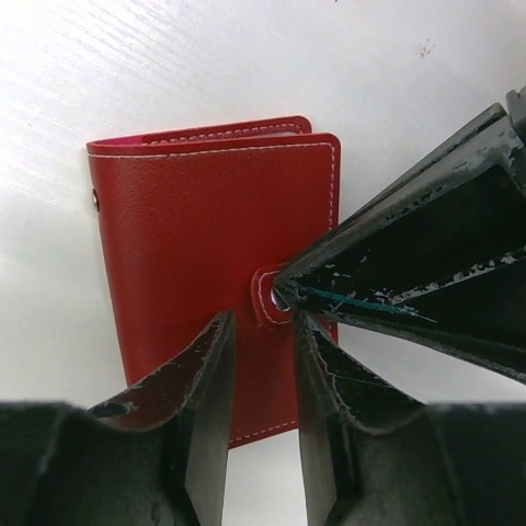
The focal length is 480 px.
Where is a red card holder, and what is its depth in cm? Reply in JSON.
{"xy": [217, 194], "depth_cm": 13.8}
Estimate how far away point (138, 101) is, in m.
0.141
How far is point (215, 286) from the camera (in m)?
0.147
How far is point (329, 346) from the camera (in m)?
0.110
